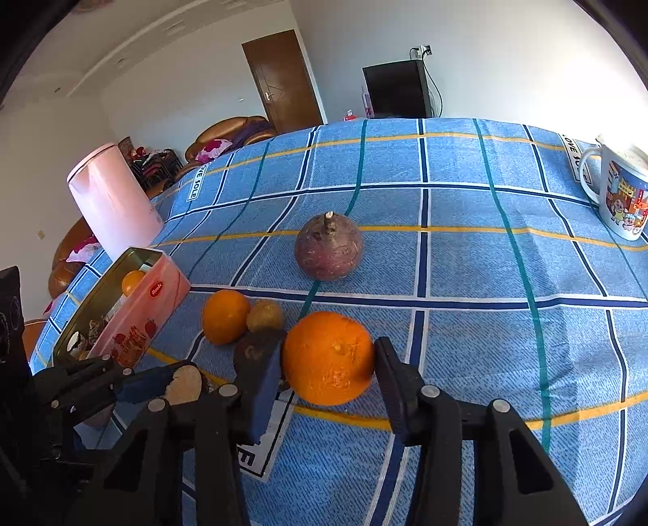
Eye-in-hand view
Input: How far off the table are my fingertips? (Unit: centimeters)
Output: 1.6 cm
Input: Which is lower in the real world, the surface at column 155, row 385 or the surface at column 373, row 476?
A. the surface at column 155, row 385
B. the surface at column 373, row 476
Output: B
